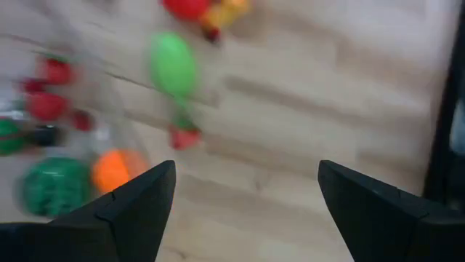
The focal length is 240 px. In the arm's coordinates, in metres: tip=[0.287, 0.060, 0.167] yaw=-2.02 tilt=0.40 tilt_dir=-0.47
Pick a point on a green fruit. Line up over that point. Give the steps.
Green fruit: at (173, 70)
Spot straight below the gripper: (238, 150)
Gap right in the image ≈ -0.071 m
Gap up in the image ≈ 0.086 m
Image right, in the arm's axes = (cos(yaw), sin(yaw)) = (cos(-2.02), sin(-2.02)) = (-0.434, -0.901)
Image up, in the arm's axes = (-sin(yaw), cos(yaw)) = (0.901, -0.434)
Move = gap right × image right + gap up × image up = -0.071 × (-0.434, -0.901) + 0.086 × (0.901, -0.434) = (0.108, 0.027) m
Goal = tip + move = (0.287, 0.060) + (0.108, 0.027) = (0.395, 0.087) m
Length of the move = √(0.108² + 0.027²) = 0.111 m
Lined up before the move (within 0.02 m)? 0.111 ≥ 0.02, so no
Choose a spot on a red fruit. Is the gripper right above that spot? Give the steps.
Red fruit: at (47, 105)
Spot straight below the gripper: (238, 150)
Gap right in the image ≈ -0.210 m
Gap up in the image ≈ 0.049 m
Image right, in the arm's axes = (cos(yaw), sin(yaw)) = (cos(-2.02), sin(-2.02)) = (-0.434, -0.901)
Image up, in the arm's axes = (-sin(yaw), cos(yaw)) = (0.901, -0.434)
Move = gap right × image right + gap up × image up = -0.210 × (-0.434, -0.901) + 0.049 × (0.901, -0.434) = (0.135, 0.168) m
Goal = tip + move = (0.287, 0.060) + (0.135, 0.168) = (0.422, 0.228) m
Length of the move = √(0.135² + 0.168²) = 0.216 m
Lined up (within 0.02 m)? 0.216 ≥ 0.02, so no
